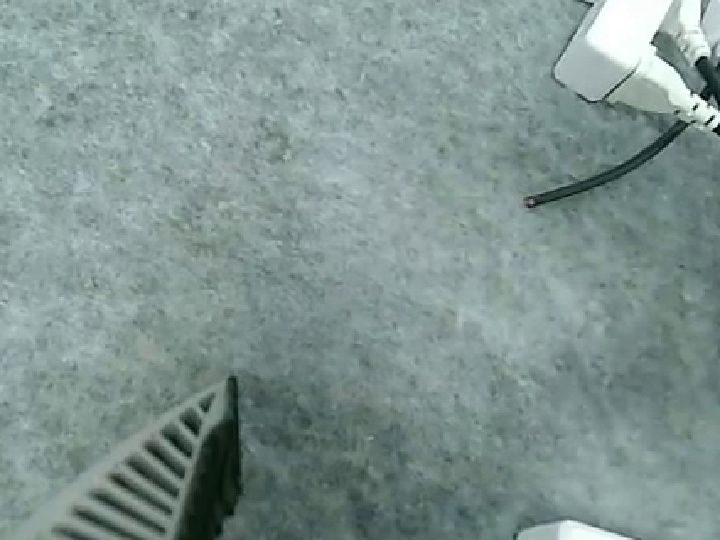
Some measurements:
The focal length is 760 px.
The distance between the lens and the point at 518,83 is 281 millimetres.
The distance between the lens and the point at 96,365 is 171 millimetres.
The distance between the lens and the point at 349,286 is 210 millimetres.
The distance between the lens and the point at 282,446 is 181 millimetres.
The distance between the lens and the point at 86,275 is 180 millimetres.
